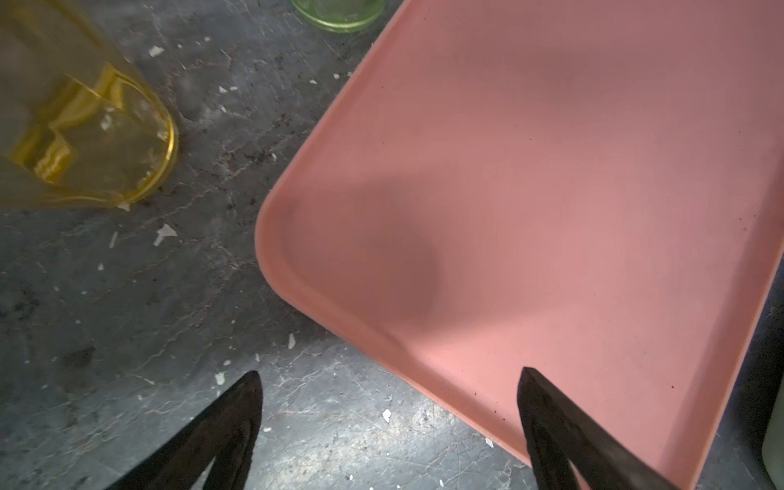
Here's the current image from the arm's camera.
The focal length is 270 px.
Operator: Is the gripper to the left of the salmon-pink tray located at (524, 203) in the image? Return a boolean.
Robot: True
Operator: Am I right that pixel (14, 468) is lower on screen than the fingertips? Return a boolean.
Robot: True.
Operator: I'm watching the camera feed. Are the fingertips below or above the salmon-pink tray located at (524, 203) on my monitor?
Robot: In the picture, the fingertips are below the salmon-pink tray located at (524, 203).
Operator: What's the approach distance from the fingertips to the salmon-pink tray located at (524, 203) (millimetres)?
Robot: Something like 94 millimetres.
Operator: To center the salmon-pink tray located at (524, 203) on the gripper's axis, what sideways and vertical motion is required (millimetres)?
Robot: Move the gripper 82 millimetres to the right and 28 millimetres up.
